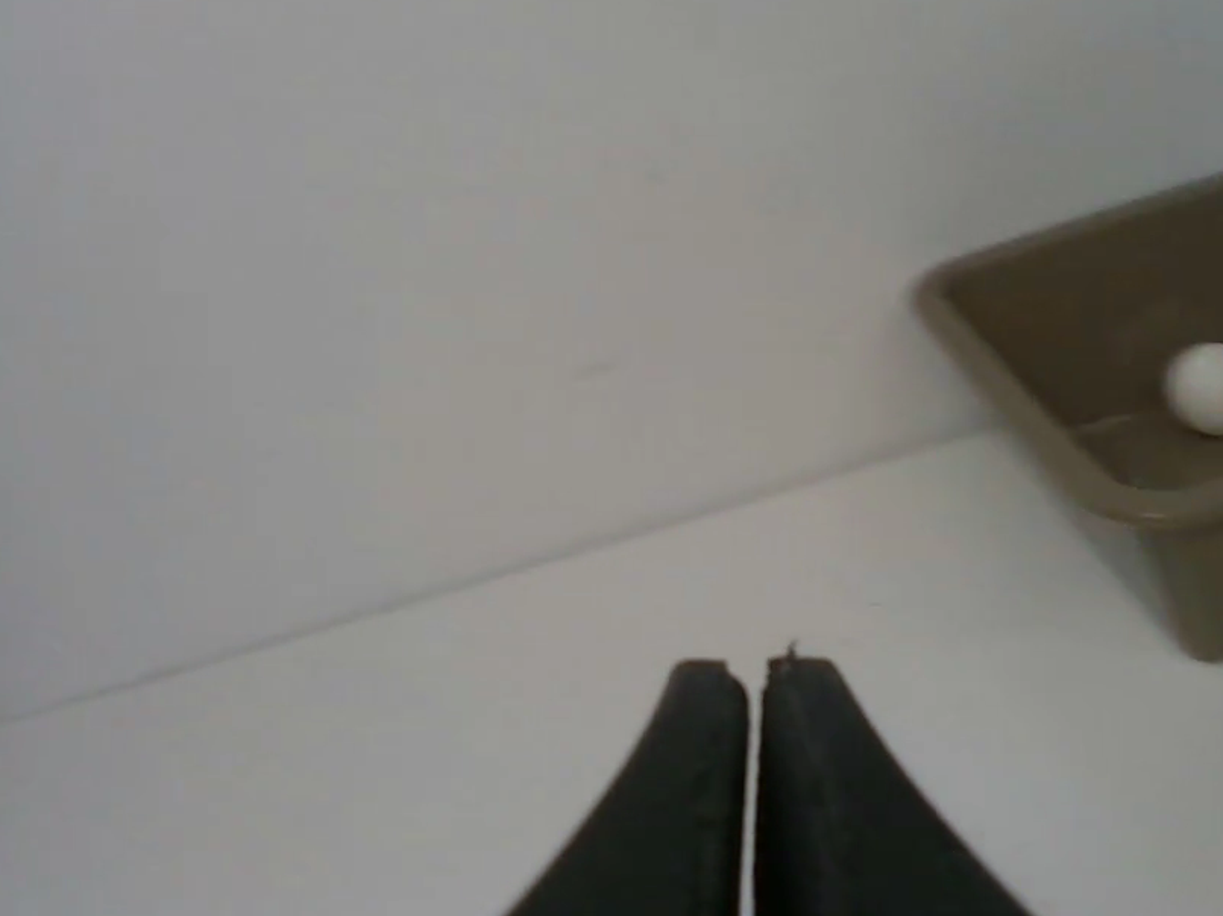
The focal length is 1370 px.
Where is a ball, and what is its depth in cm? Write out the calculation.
Position in the image: (1213, 384)
Edges: (1216, 343), (1216, 434)
Size in the image = 434 - 343 = 91 px
True size ≈ 4.0 cm
Distance from the camera = focal length * true size / size in the image = 1370 * 4.0 / 91 = 60.2 cm
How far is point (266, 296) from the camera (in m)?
0.562
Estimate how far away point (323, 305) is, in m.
0.570
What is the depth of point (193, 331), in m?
0.563
